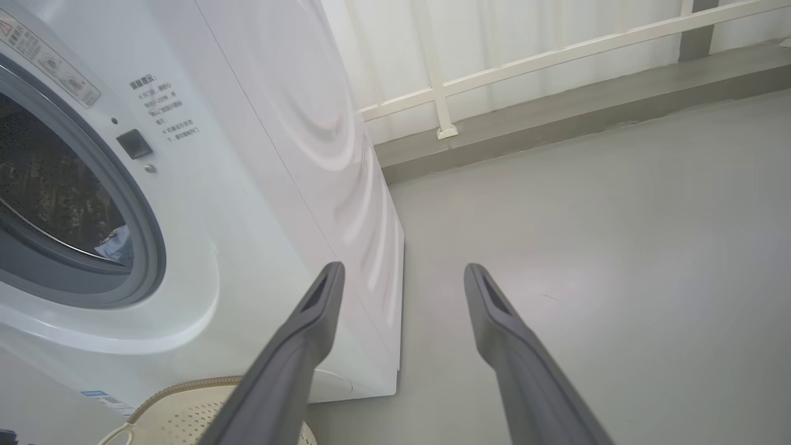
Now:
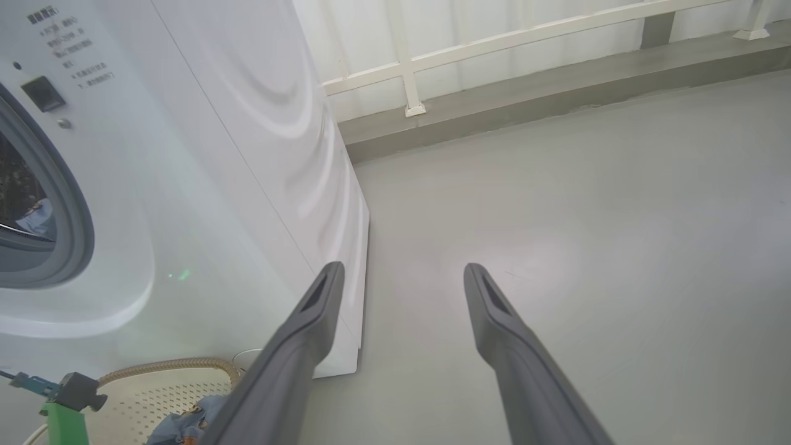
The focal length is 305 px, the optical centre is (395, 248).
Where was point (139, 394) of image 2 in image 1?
[193, 407]
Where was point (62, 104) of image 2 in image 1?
[149, 152]
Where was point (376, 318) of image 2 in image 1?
[413, 339]
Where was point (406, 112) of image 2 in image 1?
[439, 135]
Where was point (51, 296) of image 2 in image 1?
[122, 315]
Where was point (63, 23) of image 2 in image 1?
[159, 88]
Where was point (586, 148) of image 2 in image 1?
[625, 165]
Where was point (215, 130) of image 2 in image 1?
[278, 171]
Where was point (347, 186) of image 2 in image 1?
[384, 209]
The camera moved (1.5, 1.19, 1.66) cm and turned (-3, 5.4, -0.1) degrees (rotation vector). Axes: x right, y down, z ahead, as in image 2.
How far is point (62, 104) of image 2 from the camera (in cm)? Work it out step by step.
Match in image 1: (149, 152)
Lens distortion: too large to triangulate
Depth by eye ≈ 21.4 cm
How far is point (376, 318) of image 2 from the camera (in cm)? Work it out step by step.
Match in image 1: (413, 339)
Lens distortion: small
Corrected for the turn = (413, 339) rotated by (3, -5.4, 0.1) degrees = (384, 322)
Disparity in x = 384 - 376 = 8 px, too small to triangulate
Depth by eye ≈ 56.5 cm
